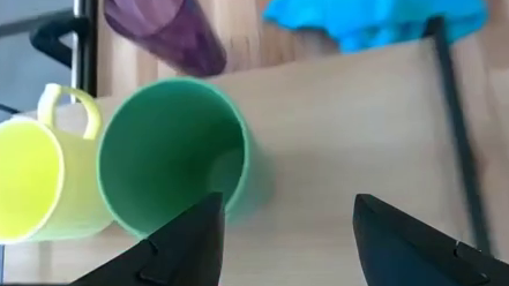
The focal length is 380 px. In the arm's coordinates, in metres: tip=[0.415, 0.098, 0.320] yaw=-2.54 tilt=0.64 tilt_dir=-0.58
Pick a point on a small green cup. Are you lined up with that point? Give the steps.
Small green cup: at (179, 153)
Where the gripper would land if it went straight down: (342, 227)
Gap right in the picture ≈ -0.102 m
Gap up in the picture ≈ 0.048 m
Picture right, in the arm's axes = (cos(yaw), sin(yaw)) = (cos(-2.54), sin(-2.54)) = (-0.824, -0.566)
Picture up, in the arm's axes = (-sin(yaw), cos(yaw)) = (0.566, -0.824)
Move = gap right × picture right + gap up × picture up = -0.102 × (-0.824, -0.566) + 0.048 × (0.566, -0.824) = (0.111, 0.018) m
New position = tip + move = (0.415, 0.098) + (0.111, 0.018) = (0.526, 0.116) m
Length of the move = √(0.111² + 0.018²) = 0.112 m
Lined up (within 0.02 m)? 0.112 ≥ 0.02, so no
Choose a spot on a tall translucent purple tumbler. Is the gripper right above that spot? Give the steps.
Tall translucent purple tumbler: at (152, 13)
Where the gripper would land if it went straight down: (342, 227)
Gap right in the picture ≈ -0.180 m
Gap up in the picture ≈ 0.216 m
Picture right, in the arm's axes = (cos(yaw), sin(yaw)) = (cos(-2.54), sin(-2.54)) = (-0.824, -0.566)
Picture up, in the arm's axes = (-sin(yaw), cos(yaw)) = (0.566, -0.824)
Move = gap right × picture right + gap up × picture up = -0.180 × (-0.824, -0.566) + 0.216 × (0.566, -0.824) = (0.271, -0.076) m
New position = tip + move = (0.415, 0.098) + (0.271, -0.076) = (0.686, 0.022) m
Length of the move = √(0.271² + (-0.076)²) = 0.281 m
Lined up (within 0.02 m)? 0.281 ≥ 0.02, so no
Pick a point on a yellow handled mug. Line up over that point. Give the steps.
Yellow handled mug: at (30, 195)
Where the gripper would land if it went straight down: (342, 227)
Gap right in the picture ≈ -0.240 m
Gap up in the picture ≈ 0.025 m
Picture right, in the arm's axes = (cos(yaw), sin(yaw)) = (cos(-2.54), sin(-2.54)) = (-0.824, -0.566)
Picture up, in the arm's axes = (-sin(yaw), cos(yaw)) = (0.566, -0.824)
Move = gap right × picture right + gap up × picture up = -0.240 × (-0.824, -0.566) + 0.025 × (0.566, -0.824) = (0.212, 0.115) m
New position = tip + move = (0.415, 0.098) + (0.212, 0.115) = (0.627, 0.213) m
Length of the move = √(0.212² + 0.115²) = 0.241 m
Lined up already (within 0.02 m)? 0.241 ≥ 0.02, so no
